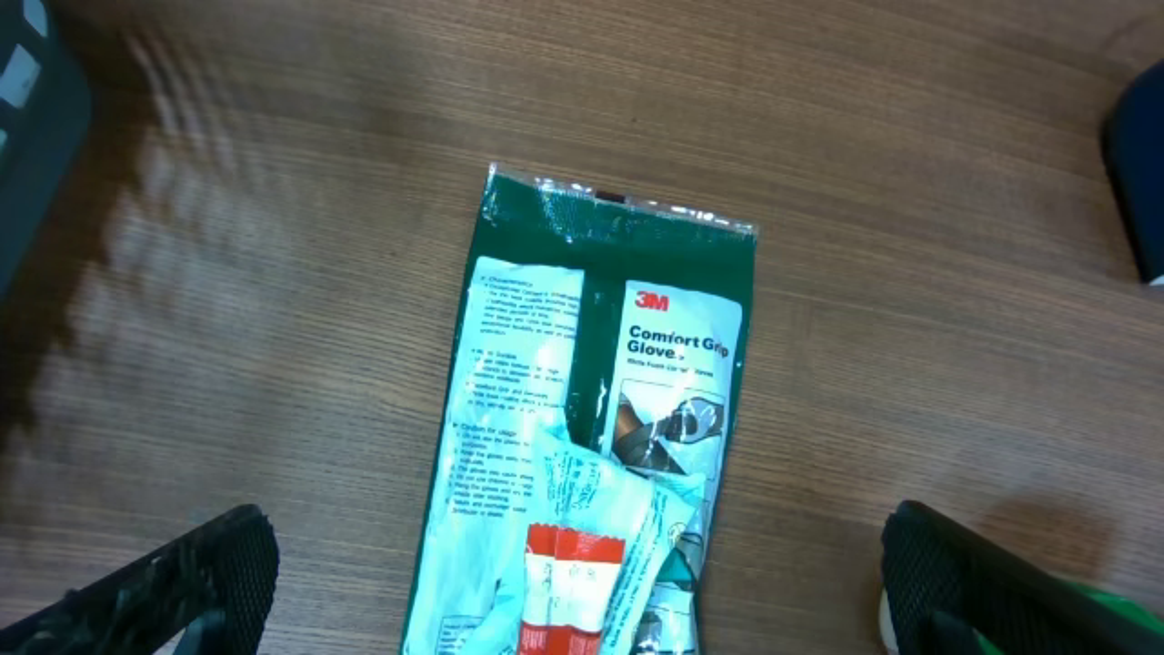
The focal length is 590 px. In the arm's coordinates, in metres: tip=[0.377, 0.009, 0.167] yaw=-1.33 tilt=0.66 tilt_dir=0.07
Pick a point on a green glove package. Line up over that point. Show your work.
Green glove package: pixel (595, 375)
Spot straight below the gripper: (537, 483)
Gap right in the image ≈ 0.026 m
Gap up in the image ≈ 0.045 m
Image right, in the arm's axes = (cos(yaw), sin(yaw)) = (cos(-1.33), sin(-1.33)) = (0.238, -0.971)
Image up, in the arm's axes = (-sin(yaw), cos(yaw)) = (0.971, 0.238)
Move = gap right · image right + gap up · image up = 0.026 · (0.238, -0.971) + 0.045 · (0.971, 0.238) = (0.050, -0.015) m
Target = tip + move = (0.377, 0.009) + (0.050, -0.015) = (0.427, -0.006) m
Length of the move = √(0.050² + (-0.015)²) = 0.052 m
Lined up before moving (within 0.02 m)? 0.052 ≥ 0.02, so no
